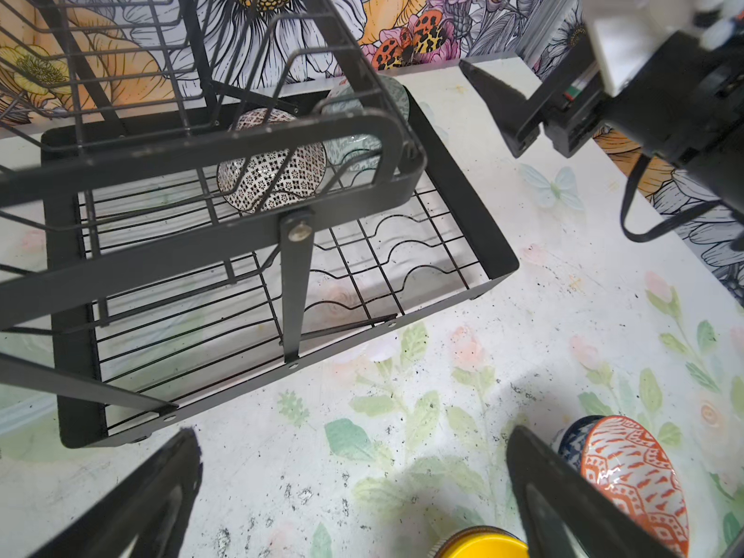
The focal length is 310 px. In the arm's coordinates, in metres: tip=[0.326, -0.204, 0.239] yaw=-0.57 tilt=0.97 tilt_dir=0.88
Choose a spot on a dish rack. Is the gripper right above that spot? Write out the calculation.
Dish rack: at (284, 283)
Spot straight below the gripper: (310, 450)
Offset right in the picture ≈ -0.026 m
Offset up in the picture ≈ 0.059 m
Picture right, in the arm's axes = (cos(yaw), sin(yaw)) = (cos(-0.57), sin(-0.57)) = (0.842, -0.540)
Picture up, in the arm's axes = (-sin(yaw), cos(yaw)) = (0.540, 0.842)
Move = offset right × picture right + offset up × picture up = -0.026 × (0.842, -0.540) + 0.059 × (0.540, 0.842) = (0.010, 0.064) m
Target = tip + move = (0.326, -0.204) + (0.010, 0.064) = (0.336, -0.140) m
Distance to move = √(0.010² + 0.064²) = 0.065 m
Lined up (within 0.02 m)? 0.065 ≥ 0.02, so no
